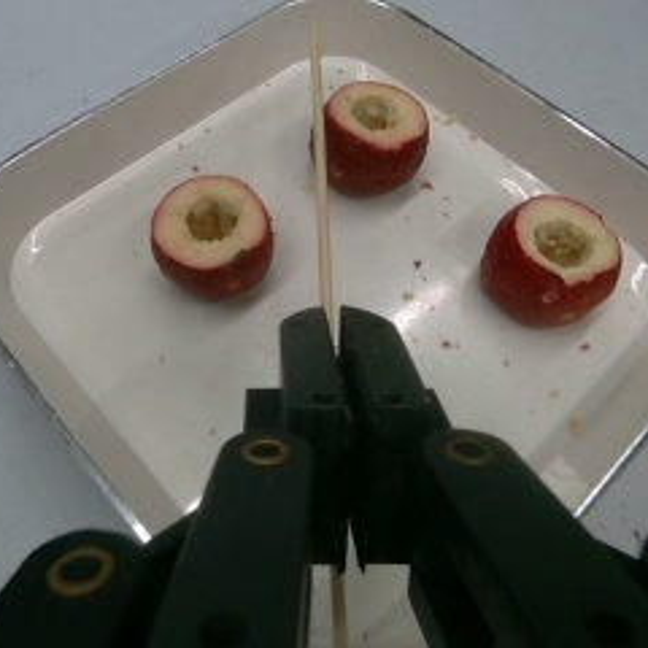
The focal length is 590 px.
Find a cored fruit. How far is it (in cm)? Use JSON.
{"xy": [552, 255], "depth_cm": 13.6}
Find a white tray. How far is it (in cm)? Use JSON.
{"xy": [139, 357], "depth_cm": 14.2}
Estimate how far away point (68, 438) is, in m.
0.116
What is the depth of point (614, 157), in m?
0.153
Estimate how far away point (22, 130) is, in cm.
17.9
